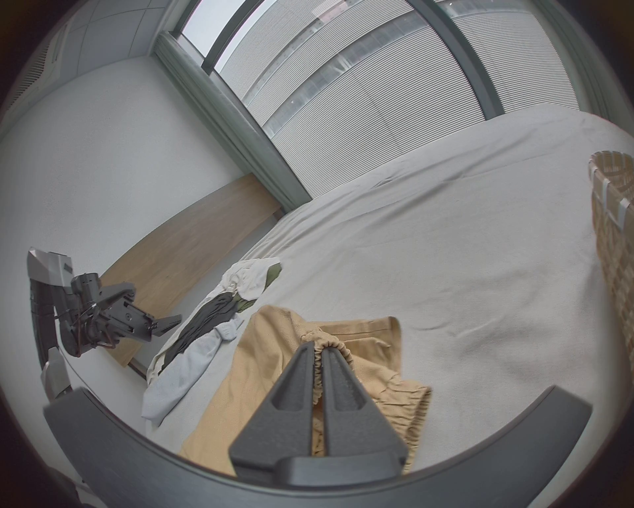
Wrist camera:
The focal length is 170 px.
- how far away is the spot at pixel (224, 296) from the camera in this shot
A rough figure will do.
- Around 48 cm
- Give me the direct distance from the spot at pixel (256, 180) to the spot at pixel (460, 279). A rough figure will do.
- Around 147 cm
- How far off is the spot at pixel (326, 165) from whoever took this picture? A rough figure will do.
- Around 116 cm
- Is the spot at pixel (216, 263) less than 200 cm away from where the picture was taken?
- Yes
- Depth of the spot at pixel (460, 279) from the viewer? A rough figure will do.
- Around 14 cm
- camera-to-spot at pixel (295, 171) minus camera-to-spot at pixel (424, 115)? A rough figure will do.
- Around 59 cm
